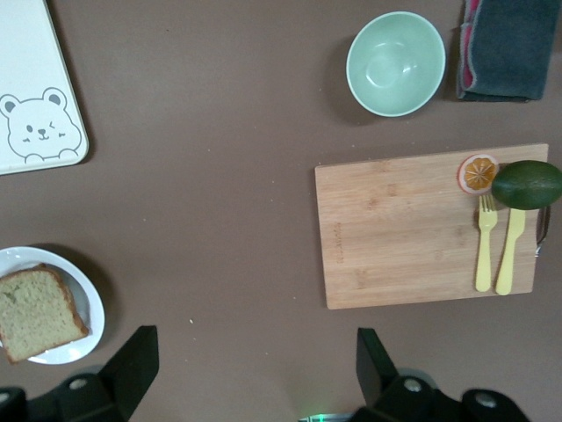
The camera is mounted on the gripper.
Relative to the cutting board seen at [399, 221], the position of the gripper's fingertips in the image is lower.
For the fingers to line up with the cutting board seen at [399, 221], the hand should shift 0.189 m right.
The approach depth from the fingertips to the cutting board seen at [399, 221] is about 0.351 m.
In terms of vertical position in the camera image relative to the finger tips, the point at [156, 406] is further down.
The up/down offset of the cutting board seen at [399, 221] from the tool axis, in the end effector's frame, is 0.005 m up.
